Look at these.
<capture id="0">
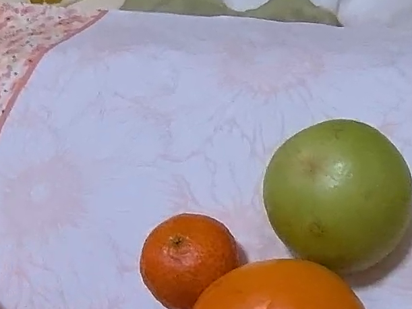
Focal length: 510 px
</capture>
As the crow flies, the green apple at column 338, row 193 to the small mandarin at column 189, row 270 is 5.6 cm.
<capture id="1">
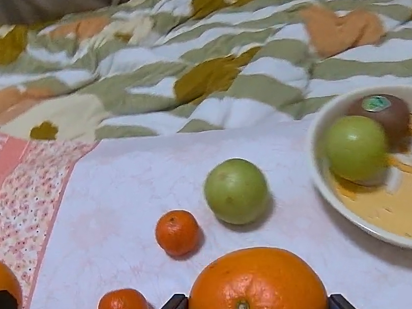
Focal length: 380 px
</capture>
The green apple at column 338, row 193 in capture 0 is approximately 4.9 cm in width.
